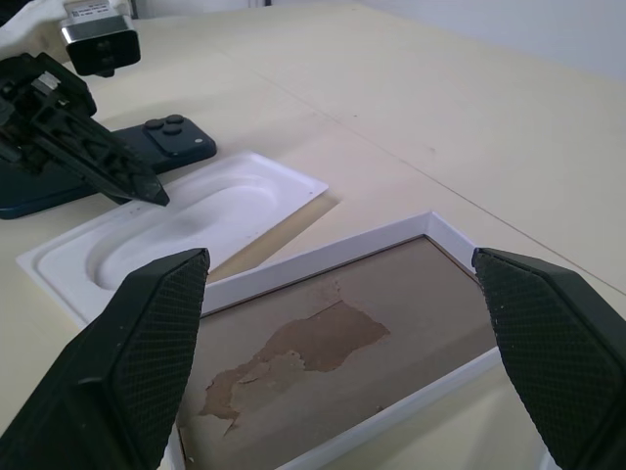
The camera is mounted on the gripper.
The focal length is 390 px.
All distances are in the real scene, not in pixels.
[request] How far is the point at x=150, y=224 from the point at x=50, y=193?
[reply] 7.6 centimetres.
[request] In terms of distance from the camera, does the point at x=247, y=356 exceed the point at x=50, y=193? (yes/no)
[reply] No.
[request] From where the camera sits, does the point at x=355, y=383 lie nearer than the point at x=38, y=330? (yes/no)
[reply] Yes.
